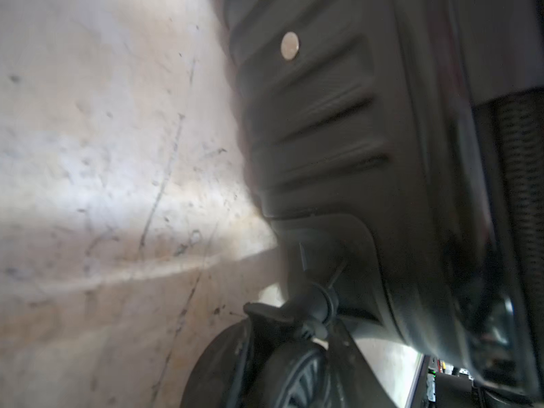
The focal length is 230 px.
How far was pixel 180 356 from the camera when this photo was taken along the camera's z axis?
99 millimetres

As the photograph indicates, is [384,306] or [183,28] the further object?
[183,28]

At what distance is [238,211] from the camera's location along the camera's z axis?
5.16 inches

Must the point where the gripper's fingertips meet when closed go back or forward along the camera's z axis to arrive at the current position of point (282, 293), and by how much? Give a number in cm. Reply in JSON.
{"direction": "forward", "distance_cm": 5.5}

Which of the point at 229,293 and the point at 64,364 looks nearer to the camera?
the point at 64,364

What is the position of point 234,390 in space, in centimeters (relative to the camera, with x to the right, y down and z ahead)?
(-1.0, 5.0, 6.7)

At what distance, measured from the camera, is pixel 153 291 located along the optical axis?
94 mm

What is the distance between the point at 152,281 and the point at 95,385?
3.2 centimetres

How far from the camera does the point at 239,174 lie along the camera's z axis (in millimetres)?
134

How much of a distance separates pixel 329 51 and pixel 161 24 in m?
0.08

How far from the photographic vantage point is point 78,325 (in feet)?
0.25

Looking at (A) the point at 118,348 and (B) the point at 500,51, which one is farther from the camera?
(A) the point at 118,348

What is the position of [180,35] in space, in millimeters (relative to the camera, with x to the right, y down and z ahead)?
(-44, -78, 115)

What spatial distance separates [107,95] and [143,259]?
0.06 meters

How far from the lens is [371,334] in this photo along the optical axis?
0.11 metres

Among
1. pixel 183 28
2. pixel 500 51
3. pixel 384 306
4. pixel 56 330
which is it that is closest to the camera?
pixel 500 51

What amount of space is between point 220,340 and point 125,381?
35 millimetres

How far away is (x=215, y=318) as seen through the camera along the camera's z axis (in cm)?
11.3

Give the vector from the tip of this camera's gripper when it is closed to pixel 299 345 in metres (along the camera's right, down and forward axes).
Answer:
(0.002, -0.004, -0.016)

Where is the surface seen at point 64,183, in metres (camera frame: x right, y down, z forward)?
(-0.066, -0.006, 0.078)

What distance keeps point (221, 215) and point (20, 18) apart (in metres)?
0.09

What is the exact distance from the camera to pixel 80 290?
7.8 centimetres

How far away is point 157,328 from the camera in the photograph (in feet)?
0.31

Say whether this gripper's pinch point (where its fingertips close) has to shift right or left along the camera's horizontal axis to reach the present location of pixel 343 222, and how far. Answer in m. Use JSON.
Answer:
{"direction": "right", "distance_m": 0.025}

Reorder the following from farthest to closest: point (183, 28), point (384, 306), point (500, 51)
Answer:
point (183, 28)
point (384, 306)
point (500, 51)

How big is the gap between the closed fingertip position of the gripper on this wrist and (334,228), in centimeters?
4.6

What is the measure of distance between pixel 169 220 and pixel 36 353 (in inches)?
2.01
